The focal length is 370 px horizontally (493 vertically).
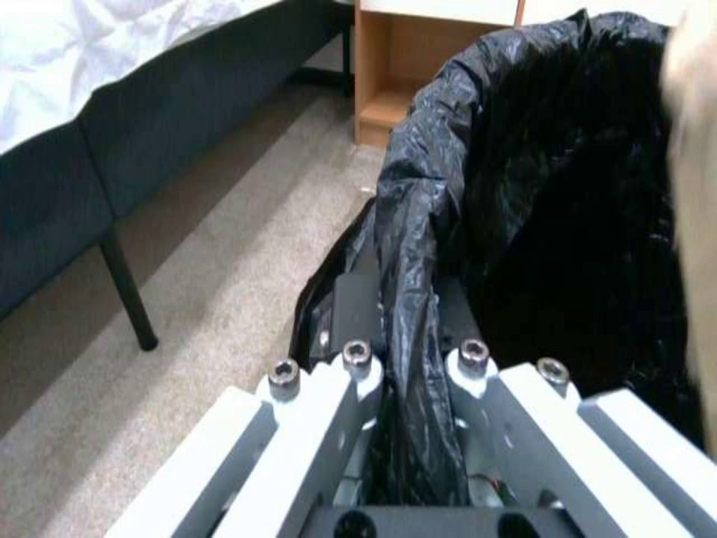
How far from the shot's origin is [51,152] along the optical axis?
0.399 metres

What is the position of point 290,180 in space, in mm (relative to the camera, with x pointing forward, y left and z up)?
(957, 177, 174)

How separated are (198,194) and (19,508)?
1.920ft

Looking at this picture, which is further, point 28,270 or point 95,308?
point 95,308

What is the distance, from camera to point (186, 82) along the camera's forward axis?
0.565 meters

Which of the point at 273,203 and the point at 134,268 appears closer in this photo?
the point at 134,268

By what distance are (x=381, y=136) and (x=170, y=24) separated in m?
0.661

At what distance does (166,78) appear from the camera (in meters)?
0.527

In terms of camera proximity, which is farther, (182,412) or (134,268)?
(134,268)

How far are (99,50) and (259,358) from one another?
37.8 cm

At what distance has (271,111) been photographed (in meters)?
1.235

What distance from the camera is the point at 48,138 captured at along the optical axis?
39.4 centimetres

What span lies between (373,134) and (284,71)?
306 millimetres

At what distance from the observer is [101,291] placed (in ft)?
2.301

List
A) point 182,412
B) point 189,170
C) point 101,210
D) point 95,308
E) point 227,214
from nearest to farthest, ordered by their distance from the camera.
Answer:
point 101,210
point 182,412
point 95,308
point 227,214
point 189,170

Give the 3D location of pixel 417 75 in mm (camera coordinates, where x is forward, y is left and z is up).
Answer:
(1220, -200, 486)

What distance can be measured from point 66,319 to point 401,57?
1.064 m

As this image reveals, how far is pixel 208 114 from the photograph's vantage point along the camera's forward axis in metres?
0.634

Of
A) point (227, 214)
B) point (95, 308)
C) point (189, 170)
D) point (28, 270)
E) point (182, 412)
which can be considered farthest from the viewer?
point (189, 170)

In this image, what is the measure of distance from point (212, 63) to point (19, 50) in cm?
33.1

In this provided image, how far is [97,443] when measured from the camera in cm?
51.3

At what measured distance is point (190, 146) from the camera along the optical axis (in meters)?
0.606

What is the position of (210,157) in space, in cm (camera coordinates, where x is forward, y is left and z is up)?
(103.2, 41.6, 23.7)
